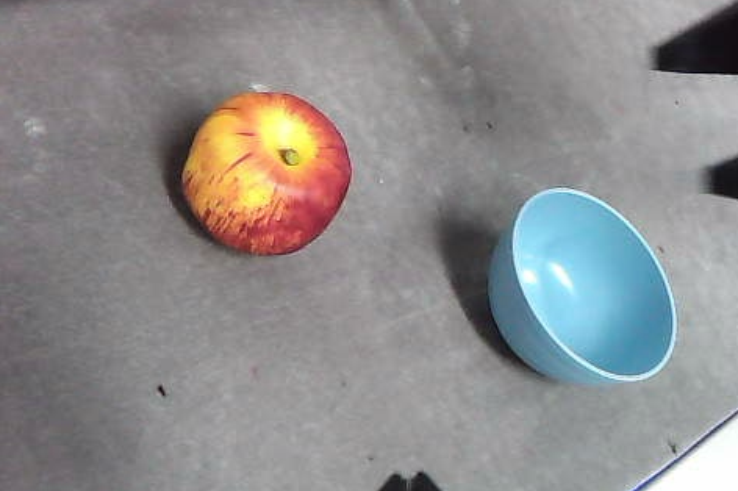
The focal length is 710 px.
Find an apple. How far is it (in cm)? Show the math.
Pixel: (268, 160)
Edges: (241, 250), (293, 95)
Apparent size = √((293 - 241)² + (250 - 95)²) = 163 px
Real size ≈ 7.6 cm
Distance = focal length · real size / apparent size = 710 · 7.6 / 163 = 33.1 cm
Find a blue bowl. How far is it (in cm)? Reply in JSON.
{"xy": [580, 297], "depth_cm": 46.5}
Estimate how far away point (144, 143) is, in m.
0.359
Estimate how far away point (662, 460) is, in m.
0.458
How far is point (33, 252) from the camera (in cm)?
31.0
